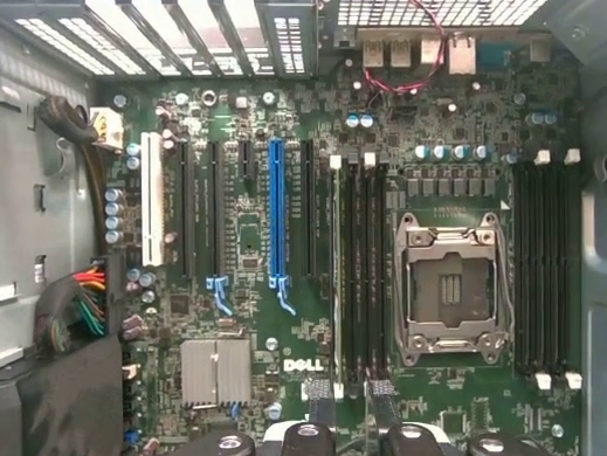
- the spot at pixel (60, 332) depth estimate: 25.0 cm
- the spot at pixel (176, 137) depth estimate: 31.1 cm
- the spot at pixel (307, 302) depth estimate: 31.4 cm
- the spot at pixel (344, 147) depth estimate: 30.7 cm
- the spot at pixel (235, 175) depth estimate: 31.5 cm
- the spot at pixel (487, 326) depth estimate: 30.6 cm
